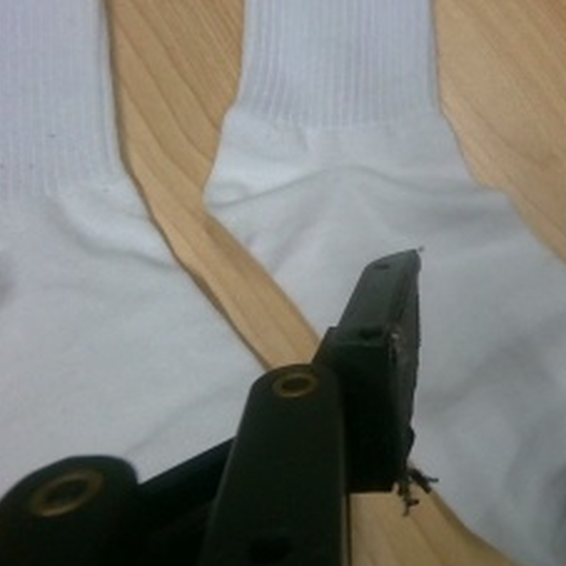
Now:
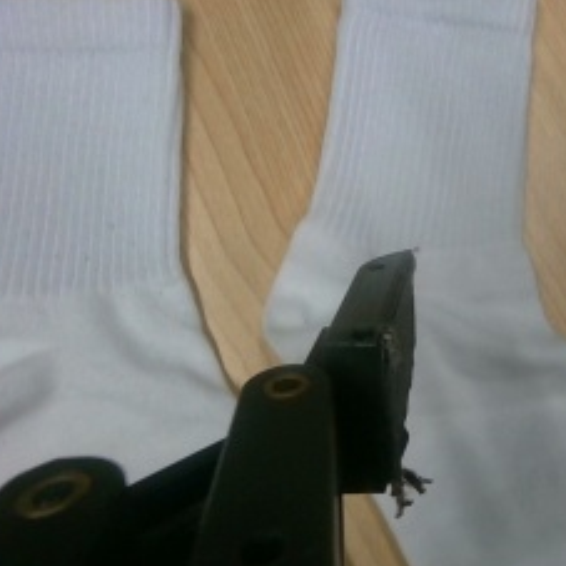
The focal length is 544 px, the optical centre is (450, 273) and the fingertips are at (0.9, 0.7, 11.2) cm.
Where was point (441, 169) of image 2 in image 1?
[356, 53]
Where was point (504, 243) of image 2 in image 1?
[423, 112]
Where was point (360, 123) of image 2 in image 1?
[275, 21]
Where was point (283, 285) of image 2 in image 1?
[220, 170]
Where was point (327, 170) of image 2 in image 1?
[250, 64]
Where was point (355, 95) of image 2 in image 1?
out of view
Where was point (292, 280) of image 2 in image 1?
[228, 164]
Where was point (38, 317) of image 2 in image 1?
out of view
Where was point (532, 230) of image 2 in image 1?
[448, 101]
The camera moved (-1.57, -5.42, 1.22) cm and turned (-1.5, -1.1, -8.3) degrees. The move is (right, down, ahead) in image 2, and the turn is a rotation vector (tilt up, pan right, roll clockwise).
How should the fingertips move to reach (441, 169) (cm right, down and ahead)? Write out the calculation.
In image 1: (356, 53)
Lens distortion: small
Without the rotation = (356, 53) rotated by (1.5, 1.1, 8.3) degrees = (400, 26)
Parallax in y = 26 - 169 = -143 px
Pixels from centre = 26 - 273 = -247 px
Depth = (focal length × move down - pixels from centre × move ahead) / parallax = (544 × (-5.42) - (-247) × 1.22) / (-143) = (-2948.48 - (-301.34)) / (-143) = -2647.14 / (-143) = 18.5 cm
Right of the camera = (x - centre x) × depth / focal length = (441 - 450) × 18.5 / 544 = -0.3 cm
Down from the camera = (y - centre y) × depth / focal length = (169 - 273) × 18.5 / 544 = -3.5 cm
From the fingertips = (right, down, depth) - fingertips = (-0.3, -3.5, 18.5) - (0.9, 0.7, 11.2) = (-1.2, -4.2, 7.3) cm
Is that point where the fingertips would close? no
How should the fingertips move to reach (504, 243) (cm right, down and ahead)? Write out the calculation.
In image 1: (423, 112)
Lens distortion: small
Without the rotation = (423, 112) rotated by (1.5, 1.1, 8.3) degrees = (458, 95)
Parallax in y = 95 - 243 = -148 px
Pixels from centre = 95 - 273 = -178 px
Depth = (focal length × move down - pixels from centre × move ahead) / parallax = (544 × (-5.42) - (-178) × 1.22) / (-148) = (-2948.48 - (-217.16)) / (-148) = -2731.32 / (-148) = 18.5 cm
Right of the camera = (x - centre x) × depth / focal length = (504 - 450) × 18.5 / 544 = 1.8 cm
Down from the camera = (y - centre y) × depth / focal length = (243 - 273) × 18.5 / 544 = -1.0 cm
From the fingertips = (right, down, depth) - fingertips = (1.8, -1.0, 18.5) - (0.9, 0.7, 11.2) = (0.9, -1.7, 7.3) cm
Is that point where the fingertips would close? no
